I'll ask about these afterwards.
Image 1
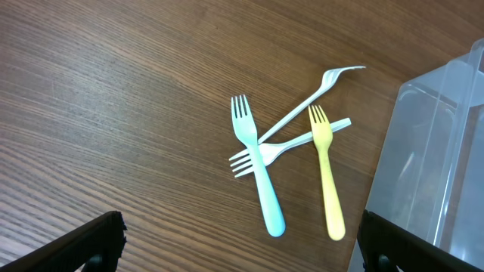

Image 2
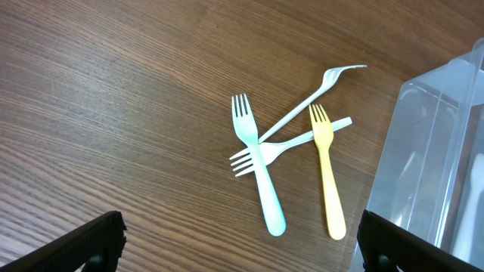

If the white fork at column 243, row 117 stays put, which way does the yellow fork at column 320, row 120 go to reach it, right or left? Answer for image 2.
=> left
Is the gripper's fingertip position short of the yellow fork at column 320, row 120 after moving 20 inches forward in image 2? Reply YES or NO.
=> NO
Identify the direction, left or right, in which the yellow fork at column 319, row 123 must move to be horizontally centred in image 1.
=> left
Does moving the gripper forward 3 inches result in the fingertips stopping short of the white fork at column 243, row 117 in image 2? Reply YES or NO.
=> YES
